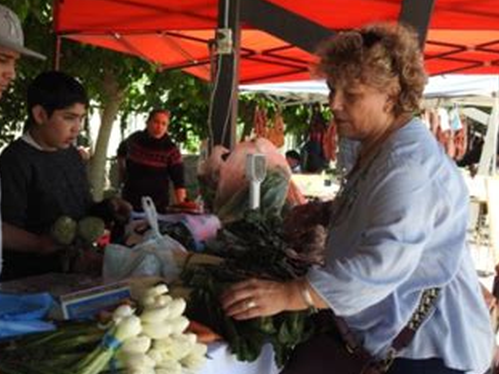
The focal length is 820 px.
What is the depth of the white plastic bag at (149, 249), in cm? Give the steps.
Opposite edges: (104, 251), (186, 251)
Real size ≈ 29.2 cm
Size in pixels = 186 - 104 = 82 px
Distance from the camera = focal length × real size / size in pixels = 820 × 29.2 / 82 = 292.0 cm
